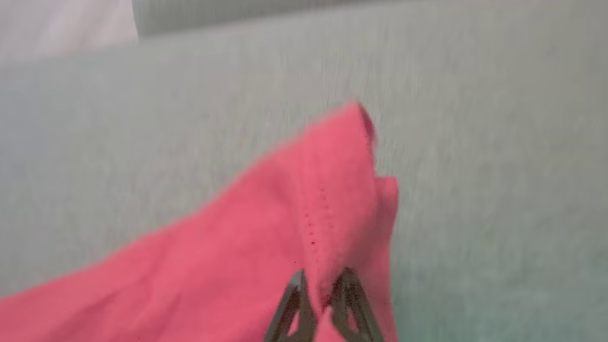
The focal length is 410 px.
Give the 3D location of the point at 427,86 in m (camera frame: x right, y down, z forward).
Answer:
(0.053, -0.035, 0.184)

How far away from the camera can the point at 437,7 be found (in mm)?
220

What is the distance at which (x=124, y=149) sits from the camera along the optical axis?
211mm

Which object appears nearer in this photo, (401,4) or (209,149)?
(209,149)

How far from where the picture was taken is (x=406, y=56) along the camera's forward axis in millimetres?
201

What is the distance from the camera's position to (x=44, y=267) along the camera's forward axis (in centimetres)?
17.7

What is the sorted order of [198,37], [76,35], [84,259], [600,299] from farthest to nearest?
[76,35] > [198,37] > [84,259] > [600,299]

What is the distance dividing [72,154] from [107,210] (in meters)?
0.052

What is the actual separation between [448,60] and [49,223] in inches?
7.71

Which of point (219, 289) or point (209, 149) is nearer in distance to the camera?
point (219, 289)

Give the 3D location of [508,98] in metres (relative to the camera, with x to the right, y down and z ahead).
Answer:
(0.081, -0.028, 0.169)

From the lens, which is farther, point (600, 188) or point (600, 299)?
point (600, 188)

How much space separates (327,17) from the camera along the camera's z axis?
23.8cm

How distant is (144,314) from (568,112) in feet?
0.563

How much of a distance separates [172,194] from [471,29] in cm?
15.5

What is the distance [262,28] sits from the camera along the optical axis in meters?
0.247

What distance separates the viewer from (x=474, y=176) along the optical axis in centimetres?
15.0

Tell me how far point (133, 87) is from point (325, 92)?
0.114 m

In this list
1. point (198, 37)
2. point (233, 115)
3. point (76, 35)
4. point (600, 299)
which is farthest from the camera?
point (76, 35)

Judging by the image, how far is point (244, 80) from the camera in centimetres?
22.0

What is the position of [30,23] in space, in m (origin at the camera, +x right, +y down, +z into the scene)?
(-0.738, -0.392, 1.210)

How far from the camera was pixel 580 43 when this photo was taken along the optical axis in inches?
7.10

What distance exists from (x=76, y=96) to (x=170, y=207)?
123 mm
